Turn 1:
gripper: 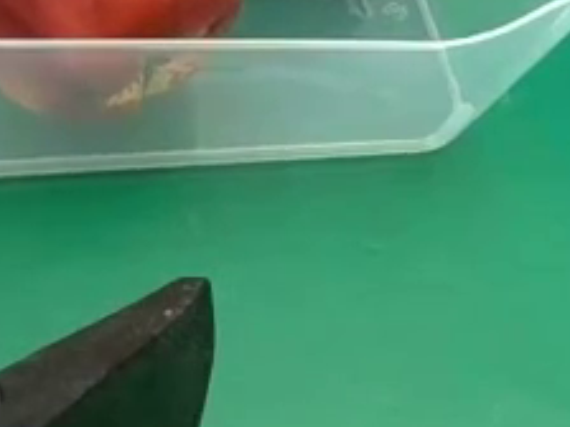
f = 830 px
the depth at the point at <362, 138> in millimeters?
Approx. 227 millimetres.

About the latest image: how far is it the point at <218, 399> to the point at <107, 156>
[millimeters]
Approx. 65 millimetres.

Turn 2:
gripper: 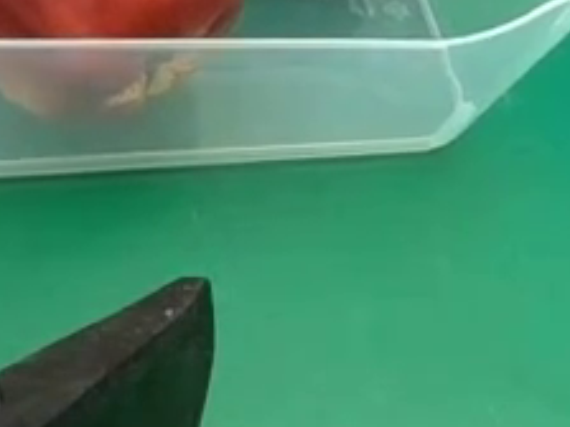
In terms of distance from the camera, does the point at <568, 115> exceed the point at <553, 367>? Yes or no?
Yes.

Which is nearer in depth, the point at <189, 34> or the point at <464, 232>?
The point at <189, 34>.

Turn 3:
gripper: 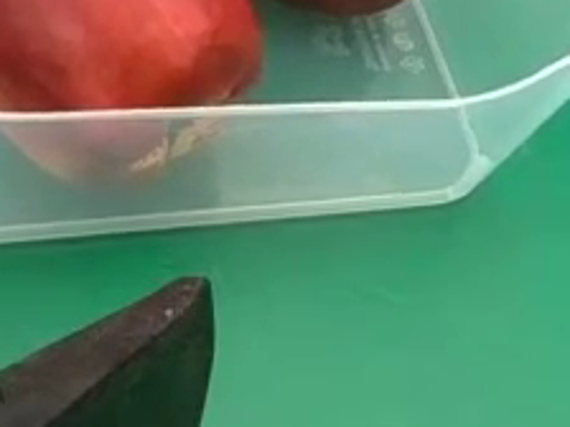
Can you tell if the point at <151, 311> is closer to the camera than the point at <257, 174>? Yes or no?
Yes.

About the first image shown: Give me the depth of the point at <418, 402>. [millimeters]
Approx. 207 millimetres.

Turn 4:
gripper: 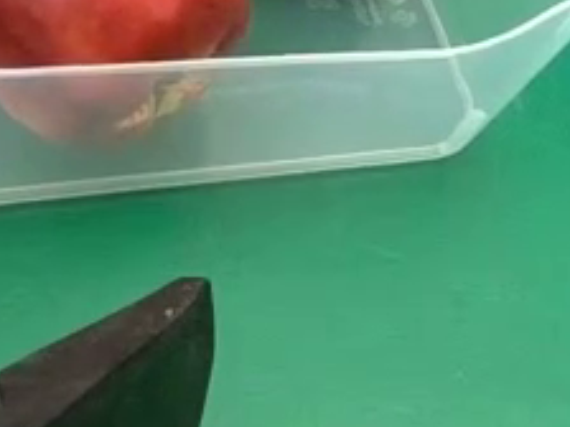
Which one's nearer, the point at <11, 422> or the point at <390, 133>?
The point at <11, 422>.

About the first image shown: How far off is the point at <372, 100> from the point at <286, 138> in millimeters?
Approx. 26 millimetres.

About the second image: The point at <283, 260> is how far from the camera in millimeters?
Approx. 216 millimetres.

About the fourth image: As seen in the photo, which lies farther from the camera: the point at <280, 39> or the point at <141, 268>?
The point at <280, 39>.

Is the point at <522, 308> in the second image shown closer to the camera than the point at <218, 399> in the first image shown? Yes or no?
No.

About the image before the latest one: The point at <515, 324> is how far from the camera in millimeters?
Approx. 232 millimetres.

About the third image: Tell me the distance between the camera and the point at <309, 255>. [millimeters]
Approx. 228 millimetres.

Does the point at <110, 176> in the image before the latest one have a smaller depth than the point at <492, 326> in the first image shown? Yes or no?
Yes.

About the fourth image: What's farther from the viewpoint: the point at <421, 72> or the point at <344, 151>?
The point at <344, 151>.

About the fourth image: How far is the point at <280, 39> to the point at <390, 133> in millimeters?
Approx. 55 millimetres.

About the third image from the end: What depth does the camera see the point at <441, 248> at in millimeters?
Approx. 230 millimetres.

